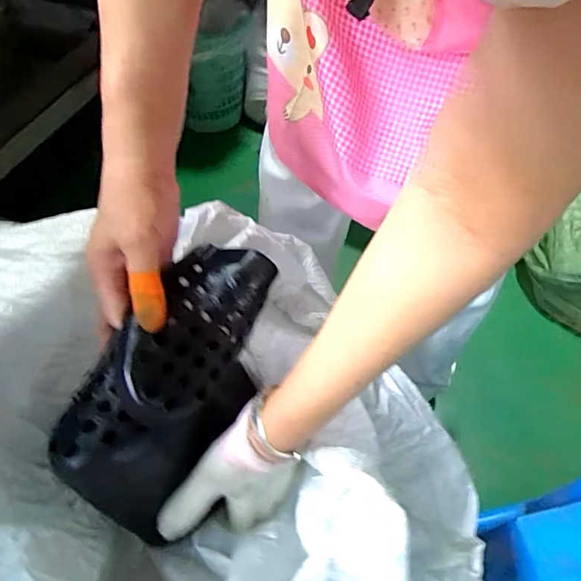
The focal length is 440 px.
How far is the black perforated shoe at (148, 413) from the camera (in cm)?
33.4
